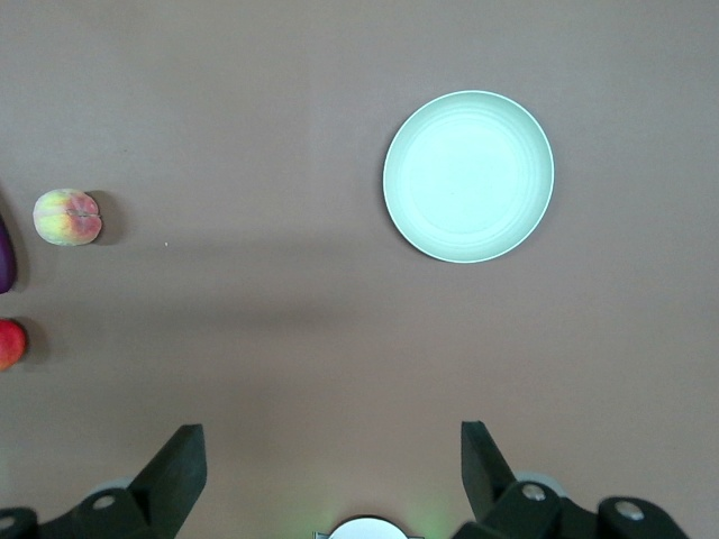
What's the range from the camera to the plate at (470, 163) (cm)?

58.7 cm

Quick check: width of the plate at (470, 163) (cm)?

22.5 cm

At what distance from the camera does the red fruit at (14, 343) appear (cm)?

63.0 cm

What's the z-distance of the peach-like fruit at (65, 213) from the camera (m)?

0.561 m

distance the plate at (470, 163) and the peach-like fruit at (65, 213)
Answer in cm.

53.7 cm

